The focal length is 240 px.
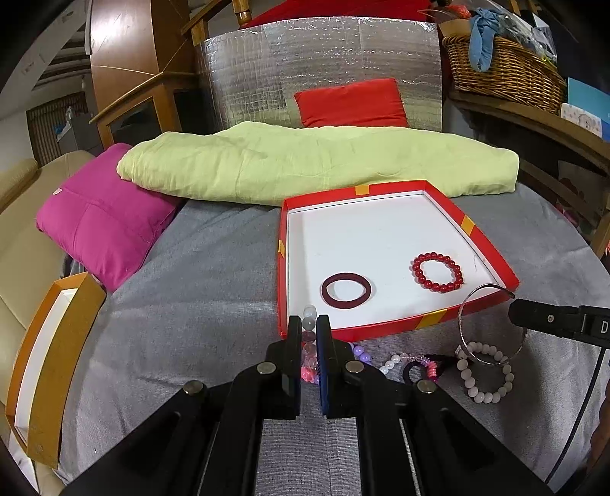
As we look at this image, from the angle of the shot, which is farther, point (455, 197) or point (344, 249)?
point (455, 197)

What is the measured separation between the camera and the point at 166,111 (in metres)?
0.614

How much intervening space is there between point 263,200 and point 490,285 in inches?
14.77

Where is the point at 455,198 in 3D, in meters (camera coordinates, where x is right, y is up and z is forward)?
(0.299, 0.123, 0.381)

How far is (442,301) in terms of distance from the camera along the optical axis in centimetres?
21.5

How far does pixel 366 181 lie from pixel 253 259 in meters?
0.239

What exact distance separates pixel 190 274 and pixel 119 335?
0.482 feet

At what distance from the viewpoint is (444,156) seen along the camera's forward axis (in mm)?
391

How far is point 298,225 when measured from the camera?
36.9cm

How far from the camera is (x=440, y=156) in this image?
393mm

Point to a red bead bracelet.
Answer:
[437,271]

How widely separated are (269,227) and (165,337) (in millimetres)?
233

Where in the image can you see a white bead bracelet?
(486, 376)

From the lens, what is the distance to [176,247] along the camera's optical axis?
0.375 metres

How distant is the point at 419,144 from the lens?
1.390 ft

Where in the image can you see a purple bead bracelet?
(361,353)

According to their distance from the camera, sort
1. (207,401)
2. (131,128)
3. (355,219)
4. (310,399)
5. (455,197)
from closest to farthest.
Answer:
(207,401) → (310,399) → (355,219) → (455,197) → (131,128)

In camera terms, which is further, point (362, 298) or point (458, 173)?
point (458, 173)

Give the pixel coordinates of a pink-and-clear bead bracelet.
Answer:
(310,338)

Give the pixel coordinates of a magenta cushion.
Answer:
(103, 218)

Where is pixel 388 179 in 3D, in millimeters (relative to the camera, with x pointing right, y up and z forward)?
(155, 151, 393)

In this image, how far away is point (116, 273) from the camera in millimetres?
321

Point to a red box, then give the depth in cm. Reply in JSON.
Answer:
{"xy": [393, 330], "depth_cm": 19.6}
